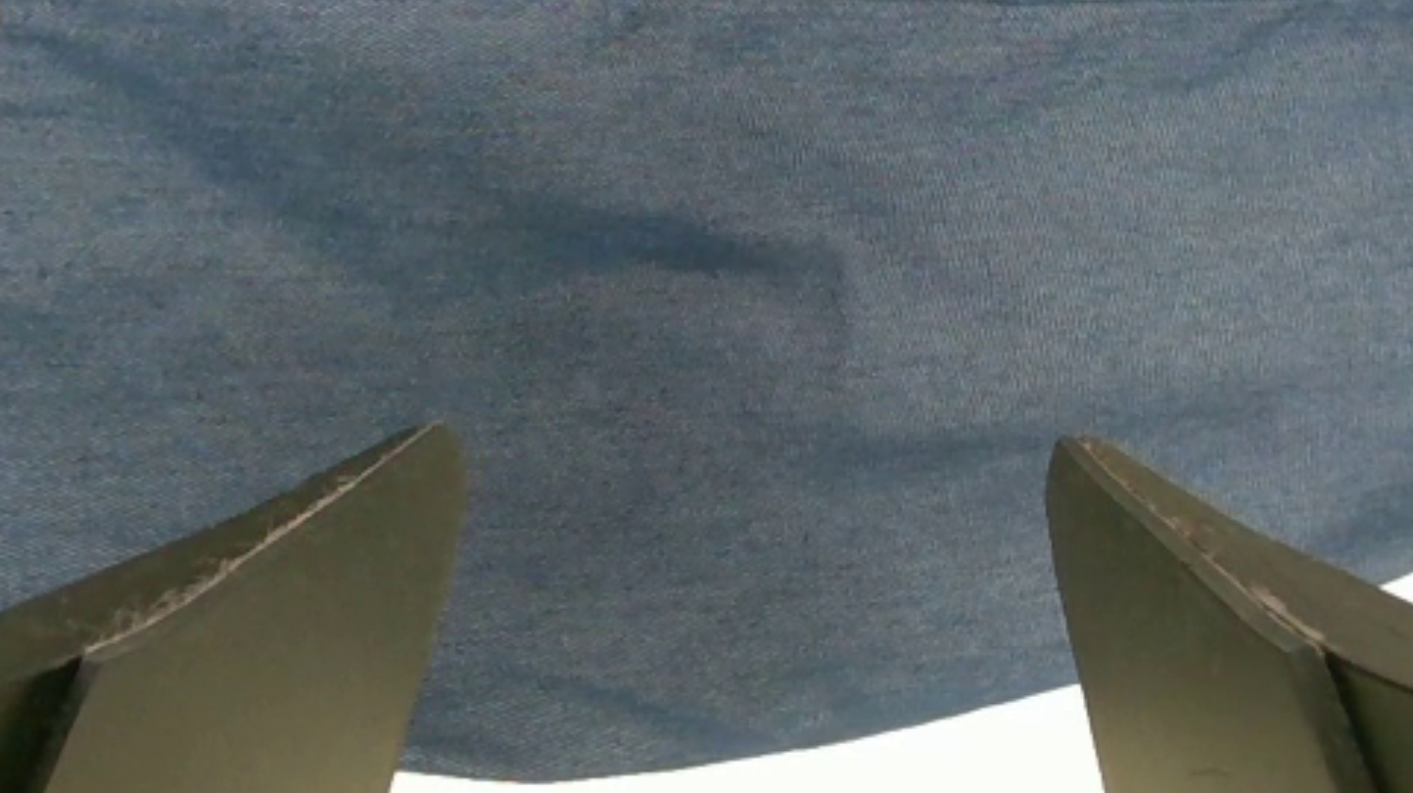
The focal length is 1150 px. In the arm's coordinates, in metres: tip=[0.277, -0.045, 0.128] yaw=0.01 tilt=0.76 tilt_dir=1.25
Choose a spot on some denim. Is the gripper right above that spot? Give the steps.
Denim: pixel (747, 127)
Spot straight below the gripper: (625, 316)
Gap right in the picture ≈ 0.027 m
Gap up in the picture ≈ 0.042 m
Picture right, in the arm's axes = (cos(yaw), sin(yaw)) = (cos(0.01), sin(0.01)) = (1.000, 0.010)
Picture up, in the arm's axes = (-sin(yaw), cos(yaw)) = (-0.010, 1.000)
Move = gap right · picture right + gap up · picture up = 0.027 · (1.000, 0.010) + 0.042 · (-0.010, 1.000) = (0.027, 0.042) m
New position = tip + move = (0.277, -0.045) + (0.027, 0.042) = (0.304, -0.003) m
Length of the move = √(0.027² + 0.042²) = 0.050 m
Lined up (within 0.02 m)? 0.050 ≥ 0.02, so no
